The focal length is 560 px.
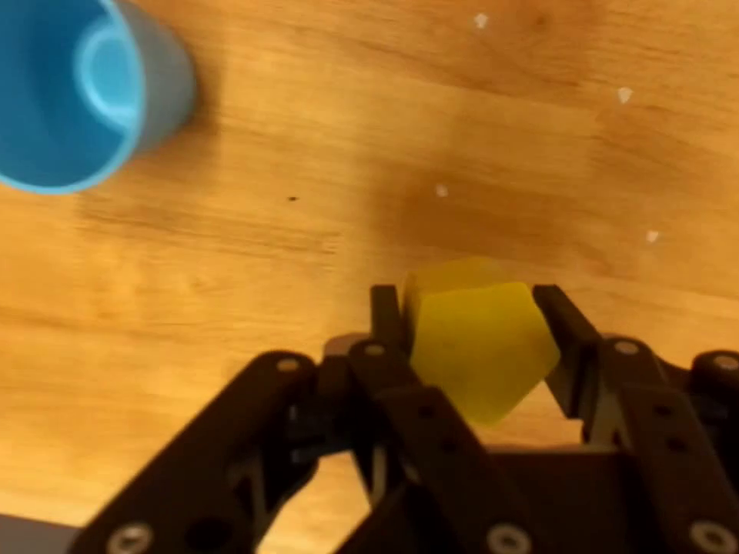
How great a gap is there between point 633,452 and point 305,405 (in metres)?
0.06

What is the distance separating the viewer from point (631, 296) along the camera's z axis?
0.29m

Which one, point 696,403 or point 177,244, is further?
point 177,244

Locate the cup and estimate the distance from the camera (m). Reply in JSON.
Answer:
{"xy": [165, 85], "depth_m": 0.220}

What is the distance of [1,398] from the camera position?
339 mm

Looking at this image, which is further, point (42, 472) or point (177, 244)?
point (42, 472)

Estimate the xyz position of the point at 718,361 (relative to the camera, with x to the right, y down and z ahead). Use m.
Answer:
(0.074, 0.018, 0.119)

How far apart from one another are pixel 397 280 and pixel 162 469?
0.22 metres

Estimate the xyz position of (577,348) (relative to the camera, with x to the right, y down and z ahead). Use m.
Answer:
(0.049, 0.017, 0.134)

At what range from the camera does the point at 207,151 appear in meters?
0.28

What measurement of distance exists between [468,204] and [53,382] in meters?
0.26

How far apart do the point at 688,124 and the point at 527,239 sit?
3.57 inches

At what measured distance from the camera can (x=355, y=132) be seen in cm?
27.6

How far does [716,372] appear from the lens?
11.6 cm

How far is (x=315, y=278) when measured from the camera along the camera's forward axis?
0.30 meters

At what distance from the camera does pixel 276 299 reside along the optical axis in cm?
30.6

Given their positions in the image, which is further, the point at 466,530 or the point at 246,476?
the point at 246,476

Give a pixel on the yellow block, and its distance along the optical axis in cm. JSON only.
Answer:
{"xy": [484, 347], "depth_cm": 14.3}

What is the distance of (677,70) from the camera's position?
0.852 ft
